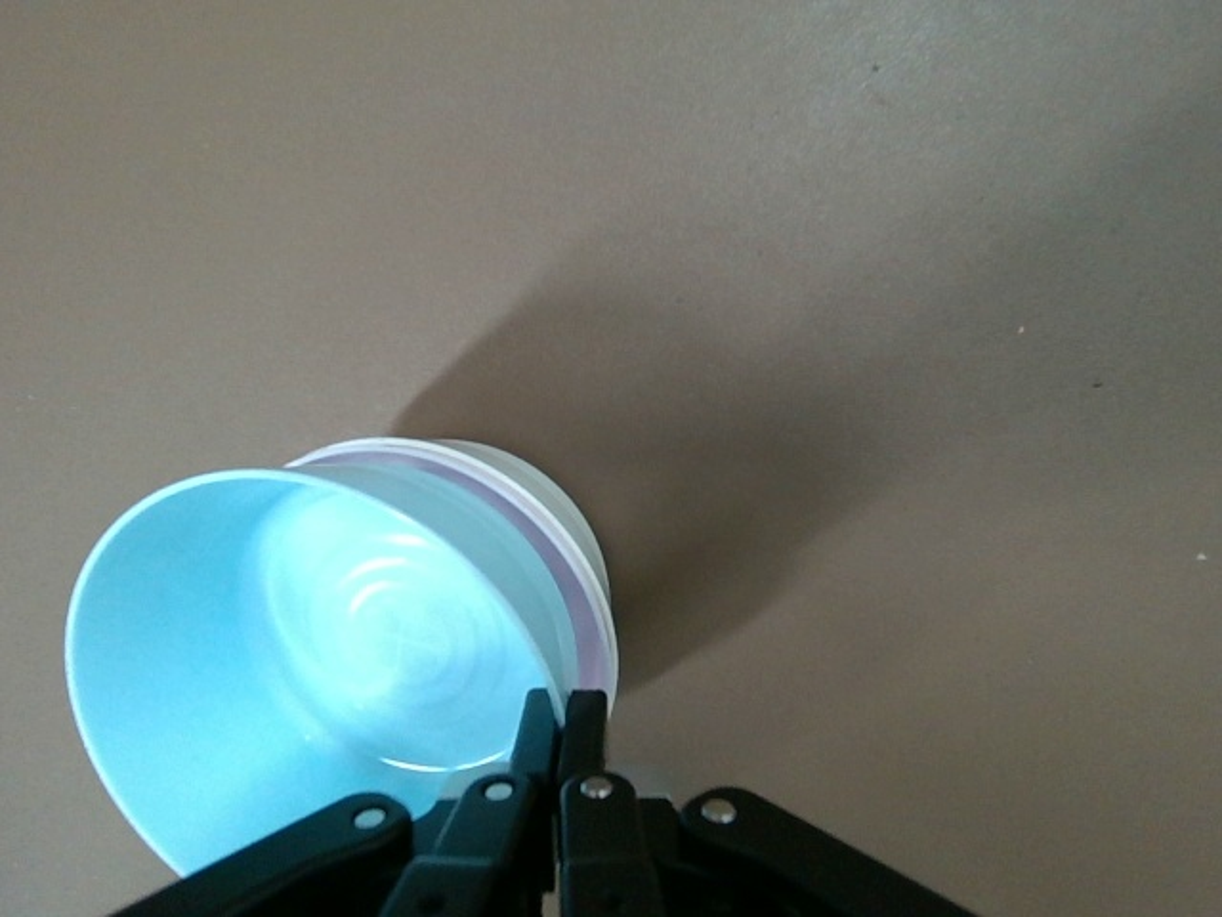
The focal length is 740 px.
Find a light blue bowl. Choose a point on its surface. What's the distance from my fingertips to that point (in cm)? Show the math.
Where the fingertips would meet: at (567, 730), depth ≈ 16.4 cm
Light blue bowl: at (302, 639), depth ≈ 19.1 cm
Ahead = object depth − fingertip depth = 19.1 − 16.4 = 2.7 cm
Right of the fingertips ≈ -7.1 cm
Down from the fingertips ≈ -1.4 cm
Straight-line distance = √(ahead² + right² + down²) = √(2.7² + (-7.1)² + (-1.4)²) = 7.7 cm
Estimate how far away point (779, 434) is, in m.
0.219
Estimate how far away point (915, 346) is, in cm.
20.6
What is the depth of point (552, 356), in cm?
22.6
